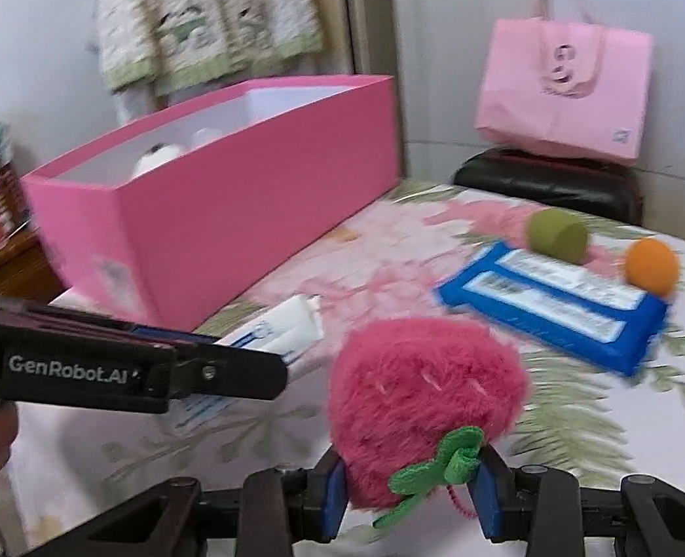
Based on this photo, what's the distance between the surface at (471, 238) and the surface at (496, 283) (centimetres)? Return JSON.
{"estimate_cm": 9.6}
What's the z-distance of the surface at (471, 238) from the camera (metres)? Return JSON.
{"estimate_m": 0.365}
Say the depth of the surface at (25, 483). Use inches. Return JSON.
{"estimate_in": 8.3}
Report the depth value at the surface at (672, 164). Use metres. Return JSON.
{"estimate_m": 0.816}
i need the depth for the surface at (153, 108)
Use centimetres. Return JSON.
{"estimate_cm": 104.2}
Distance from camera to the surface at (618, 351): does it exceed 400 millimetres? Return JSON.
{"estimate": false}
